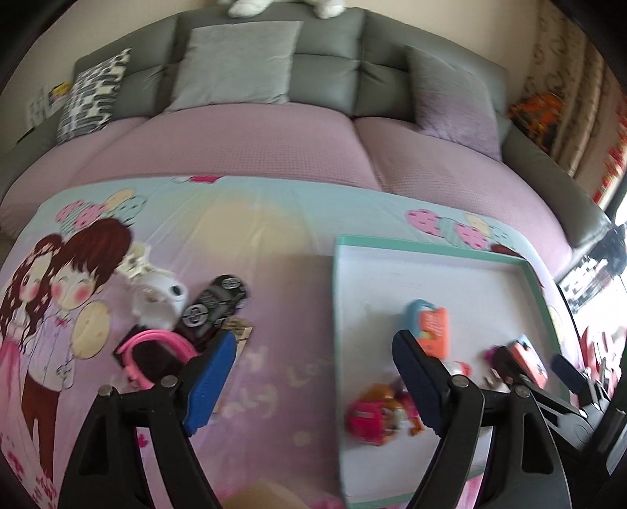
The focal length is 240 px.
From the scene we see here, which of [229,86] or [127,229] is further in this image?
[229,86]

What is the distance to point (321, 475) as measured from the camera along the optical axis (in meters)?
0.127

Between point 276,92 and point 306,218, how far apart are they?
0.582 m

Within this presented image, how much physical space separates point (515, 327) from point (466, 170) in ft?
1.429

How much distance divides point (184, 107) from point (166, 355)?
75.3 centimetres

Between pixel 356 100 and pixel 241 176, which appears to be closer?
pixel 241 176

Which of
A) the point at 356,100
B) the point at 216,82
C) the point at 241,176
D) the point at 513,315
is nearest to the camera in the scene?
the point at 513,315

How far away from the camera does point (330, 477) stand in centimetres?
12.6

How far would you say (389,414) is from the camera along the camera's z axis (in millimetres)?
130

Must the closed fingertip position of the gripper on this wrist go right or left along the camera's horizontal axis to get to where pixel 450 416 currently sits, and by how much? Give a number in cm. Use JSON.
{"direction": "right", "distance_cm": 4.5}

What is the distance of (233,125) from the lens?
1.518 feet

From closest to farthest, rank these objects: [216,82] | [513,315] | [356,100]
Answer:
1. [513,315]
2. [216,82]
3. [356,100]

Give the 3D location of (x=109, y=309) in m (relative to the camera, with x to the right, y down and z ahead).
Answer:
(-0.204, 0.040, 0.176)

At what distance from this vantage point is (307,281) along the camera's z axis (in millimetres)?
228

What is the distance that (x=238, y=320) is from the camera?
0.184 meters

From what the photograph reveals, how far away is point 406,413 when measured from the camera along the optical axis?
135 mm

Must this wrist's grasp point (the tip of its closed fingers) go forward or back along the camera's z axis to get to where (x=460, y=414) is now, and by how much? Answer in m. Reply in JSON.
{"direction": "back", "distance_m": 0.077}

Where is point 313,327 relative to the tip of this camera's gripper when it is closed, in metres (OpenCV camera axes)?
(0.001, 0.014, 0.071)

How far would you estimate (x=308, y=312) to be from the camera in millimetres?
209

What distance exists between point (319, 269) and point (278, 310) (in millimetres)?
59

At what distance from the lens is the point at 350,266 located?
24.0cm

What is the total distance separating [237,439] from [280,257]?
0.172m

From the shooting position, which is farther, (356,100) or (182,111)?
(356,100)

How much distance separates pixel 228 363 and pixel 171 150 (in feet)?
1.558

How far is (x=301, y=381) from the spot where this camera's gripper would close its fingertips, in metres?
0.067

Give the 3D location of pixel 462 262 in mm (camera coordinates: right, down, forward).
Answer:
(182, -9, 251)

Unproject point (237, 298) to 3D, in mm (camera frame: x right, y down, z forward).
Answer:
(-62, 24, 193)
